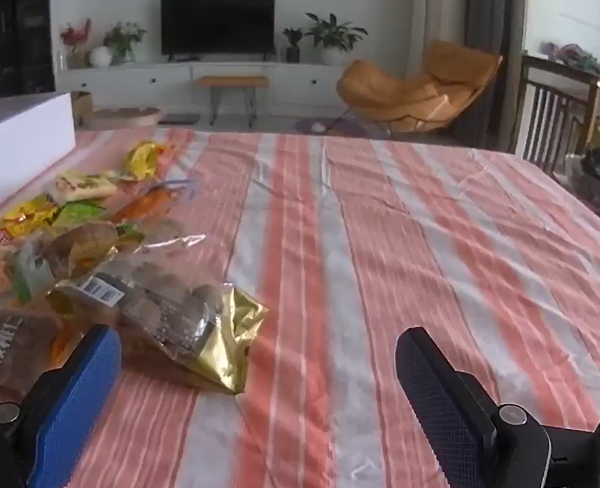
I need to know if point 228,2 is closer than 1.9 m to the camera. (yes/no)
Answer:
No
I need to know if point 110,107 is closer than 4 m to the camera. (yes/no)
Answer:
Yes
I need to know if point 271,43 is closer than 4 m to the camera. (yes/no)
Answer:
Yes
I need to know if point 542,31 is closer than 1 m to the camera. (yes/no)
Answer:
No
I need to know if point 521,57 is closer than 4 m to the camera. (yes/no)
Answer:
Yes
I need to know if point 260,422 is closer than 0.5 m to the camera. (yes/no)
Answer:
Yes
